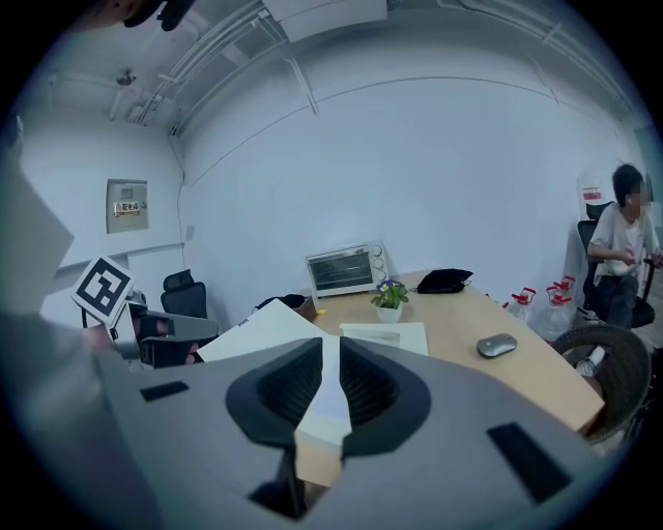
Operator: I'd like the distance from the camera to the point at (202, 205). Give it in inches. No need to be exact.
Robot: Approx. 52 inches
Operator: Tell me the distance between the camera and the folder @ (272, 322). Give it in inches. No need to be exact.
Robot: Approx. 19 inches
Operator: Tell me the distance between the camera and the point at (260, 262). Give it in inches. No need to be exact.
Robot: Approx. 49 inches
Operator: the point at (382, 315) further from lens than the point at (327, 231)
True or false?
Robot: False
